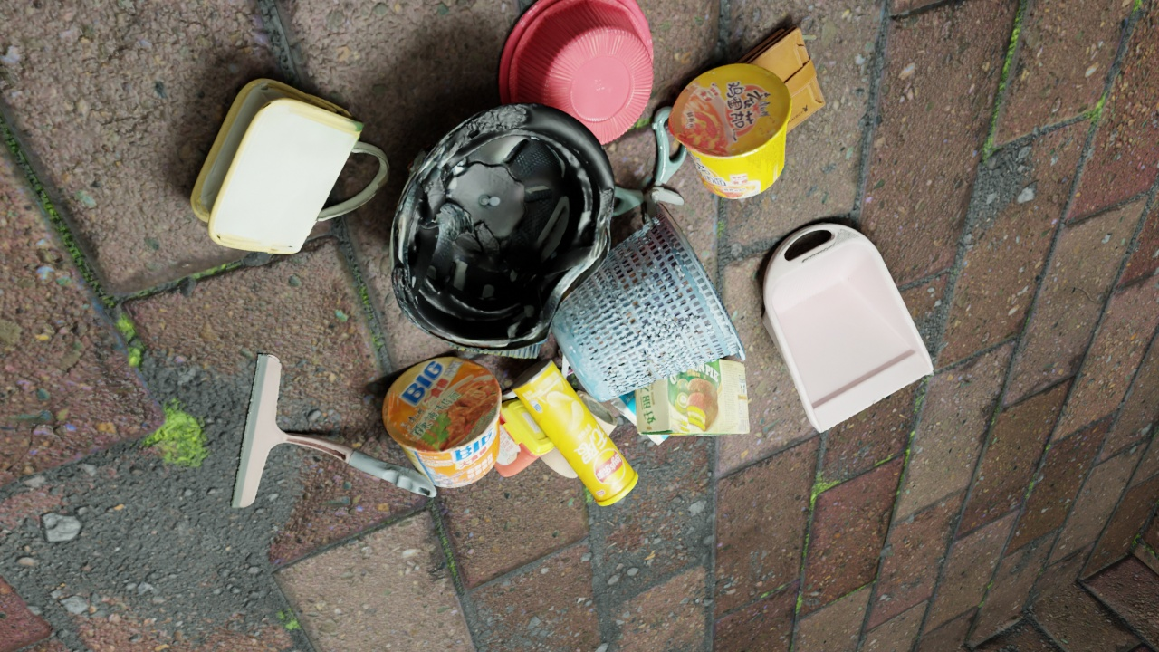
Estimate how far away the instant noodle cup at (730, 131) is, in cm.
101.2
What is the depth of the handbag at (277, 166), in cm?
85.2
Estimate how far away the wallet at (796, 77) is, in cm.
106.2
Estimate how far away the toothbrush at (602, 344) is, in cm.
119.9
